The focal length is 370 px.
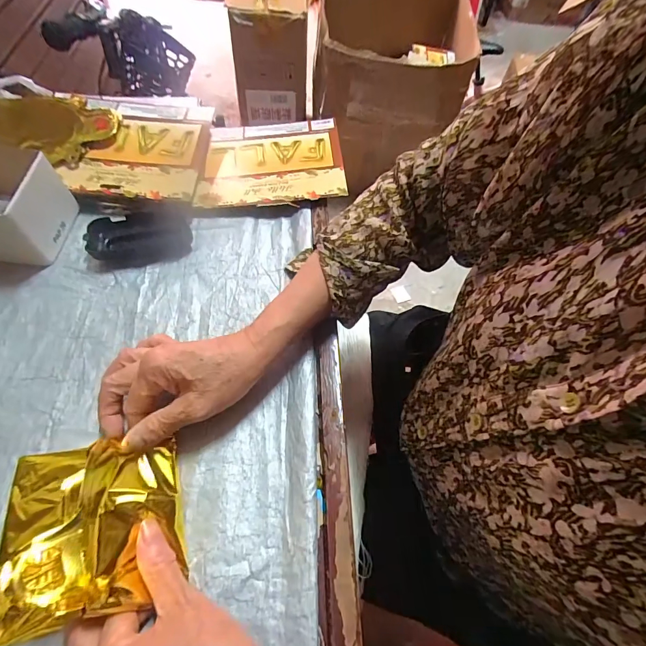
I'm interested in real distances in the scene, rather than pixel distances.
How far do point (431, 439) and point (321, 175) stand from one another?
0.344 metres

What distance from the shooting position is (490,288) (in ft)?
0.874

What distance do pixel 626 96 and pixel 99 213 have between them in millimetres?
513

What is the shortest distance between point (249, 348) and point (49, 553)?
0.610ft

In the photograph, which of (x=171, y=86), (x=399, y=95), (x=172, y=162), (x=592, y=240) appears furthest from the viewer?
(x=399, y=95)

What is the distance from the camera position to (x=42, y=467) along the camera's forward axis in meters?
0.307

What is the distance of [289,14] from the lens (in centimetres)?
125.6

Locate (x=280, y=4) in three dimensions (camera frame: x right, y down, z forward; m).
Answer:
(-0.141, -1.064, 1.240)

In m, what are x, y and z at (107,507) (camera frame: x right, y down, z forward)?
(-0.154, 0.132, 0.265)

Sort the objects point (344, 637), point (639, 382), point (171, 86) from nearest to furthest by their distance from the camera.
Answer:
1. point (639, 382)
2. point (344, 637)
3. point (171, 86)

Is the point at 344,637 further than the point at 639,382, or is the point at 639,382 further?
the point at 344,637

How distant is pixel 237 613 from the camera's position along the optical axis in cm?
26.8

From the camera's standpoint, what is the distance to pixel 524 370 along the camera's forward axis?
22.5 centimetres

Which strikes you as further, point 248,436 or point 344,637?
point 248,436

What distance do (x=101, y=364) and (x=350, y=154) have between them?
3.901ft

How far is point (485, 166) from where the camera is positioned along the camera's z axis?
0.278 m

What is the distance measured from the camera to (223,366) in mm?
296

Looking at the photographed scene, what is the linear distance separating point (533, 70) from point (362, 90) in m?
1.095

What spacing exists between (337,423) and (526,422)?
156mm

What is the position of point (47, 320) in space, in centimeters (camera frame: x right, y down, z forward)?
(-28.5, -0.2, 38.3)

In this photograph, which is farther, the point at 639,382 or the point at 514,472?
the point at 514,472

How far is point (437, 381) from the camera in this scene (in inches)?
12.12

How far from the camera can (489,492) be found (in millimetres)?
256
